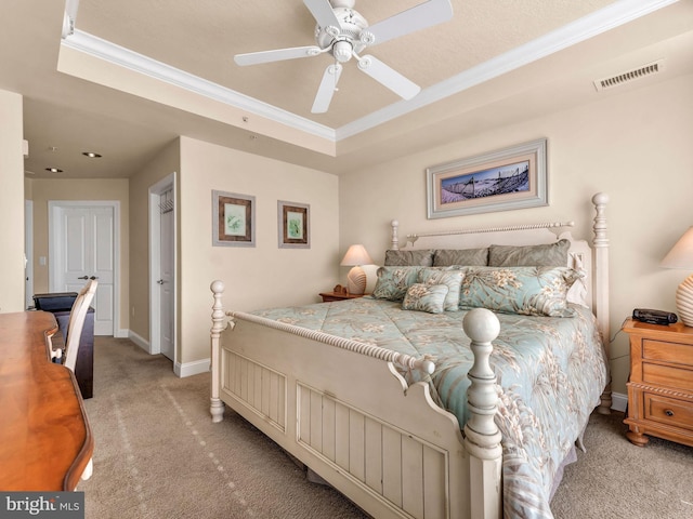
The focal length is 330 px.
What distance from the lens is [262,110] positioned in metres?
3.09

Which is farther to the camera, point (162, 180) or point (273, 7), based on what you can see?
point (162, 180)

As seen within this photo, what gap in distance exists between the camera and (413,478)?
113 cm

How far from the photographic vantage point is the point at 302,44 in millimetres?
2240

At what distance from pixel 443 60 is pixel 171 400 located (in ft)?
11.1

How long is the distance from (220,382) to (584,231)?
2.99 m

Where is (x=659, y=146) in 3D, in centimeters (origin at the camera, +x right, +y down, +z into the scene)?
(217, -78, 225)

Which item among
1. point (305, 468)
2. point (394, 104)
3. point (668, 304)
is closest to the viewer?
point (305, 468)

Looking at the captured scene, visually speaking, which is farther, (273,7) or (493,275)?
(493,275)

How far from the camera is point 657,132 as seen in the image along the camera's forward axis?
7.43 ft

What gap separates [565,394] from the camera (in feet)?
4.92

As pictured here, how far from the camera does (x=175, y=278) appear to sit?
3.26 meters

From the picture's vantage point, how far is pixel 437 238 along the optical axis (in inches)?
134

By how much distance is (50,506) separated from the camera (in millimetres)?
511

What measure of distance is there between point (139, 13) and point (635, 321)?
359 cm

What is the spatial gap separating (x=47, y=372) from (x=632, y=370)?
2787mm

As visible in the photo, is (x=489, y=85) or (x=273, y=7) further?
(x=489, y=85)

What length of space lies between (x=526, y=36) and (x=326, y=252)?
3.08m

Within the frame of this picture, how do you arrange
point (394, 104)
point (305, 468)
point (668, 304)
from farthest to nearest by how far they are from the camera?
point (394, 104) → point (668, 304) → point (305, 468)

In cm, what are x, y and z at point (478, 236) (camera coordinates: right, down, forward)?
(125, -22, 310)

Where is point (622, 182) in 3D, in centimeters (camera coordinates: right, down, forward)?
(204, -57, 241)

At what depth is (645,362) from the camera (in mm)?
1909

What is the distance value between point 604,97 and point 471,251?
1.48 m
